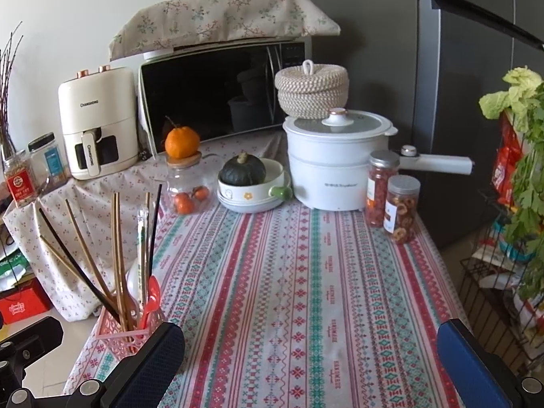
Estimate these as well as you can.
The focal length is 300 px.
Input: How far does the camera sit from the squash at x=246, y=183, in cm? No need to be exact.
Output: 63 cm
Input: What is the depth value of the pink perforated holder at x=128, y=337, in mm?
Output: 274 mm
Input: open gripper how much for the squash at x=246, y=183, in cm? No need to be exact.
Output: 10 cm
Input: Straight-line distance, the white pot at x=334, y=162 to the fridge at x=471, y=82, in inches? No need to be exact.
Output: 20 in
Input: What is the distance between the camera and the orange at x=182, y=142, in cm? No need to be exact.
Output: 60 cm
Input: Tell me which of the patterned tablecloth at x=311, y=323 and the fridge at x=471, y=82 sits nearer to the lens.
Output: the patterned tablecloth
